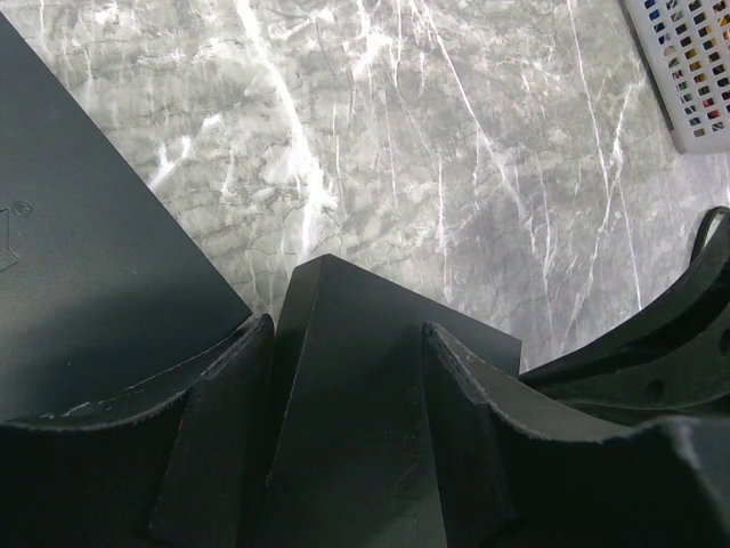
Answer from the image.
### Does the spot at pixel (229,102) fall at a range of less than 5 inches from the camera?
no

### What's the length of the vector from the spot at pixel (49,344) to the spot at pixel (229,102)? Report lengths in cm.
Roughly 10.3 centimeters in a straight line.

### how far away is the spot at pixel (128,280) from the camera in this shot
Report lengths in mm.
I'd estimate 112 millimeters.

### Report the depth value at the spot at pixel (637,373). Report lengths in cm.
Roughly 15.0 centimeters from the viewpoint.

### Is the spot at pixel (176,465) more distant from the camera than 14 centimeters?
no

